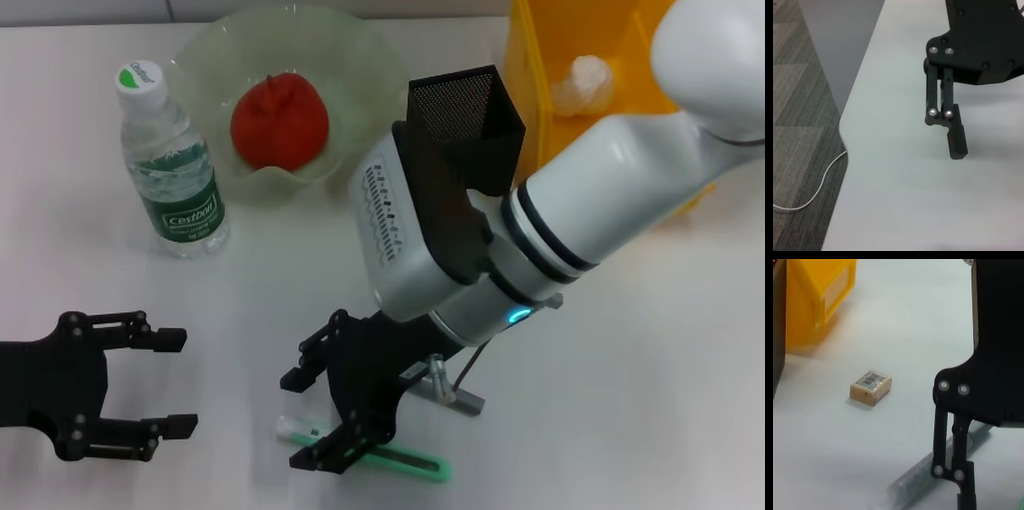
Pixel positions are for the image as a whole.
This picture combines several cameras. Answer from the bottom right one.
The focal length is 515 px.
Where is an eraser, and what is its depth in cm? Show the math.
Location: (871, 388)
Endpoints: (860, 377), (882, 399)
Span in pixels = sqrt((882 - 860)^2 + (399 - 377)^2) = 31 px
Real span ≈ 2.4 cm
Distance from the camera = focal length * real span / span in pixels = 515 * 2.4 / 31 = 39.9 cm
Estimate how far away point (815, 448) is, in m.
0.35
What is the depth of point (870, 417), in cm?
39.4
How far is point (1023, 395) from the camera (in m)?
0.24
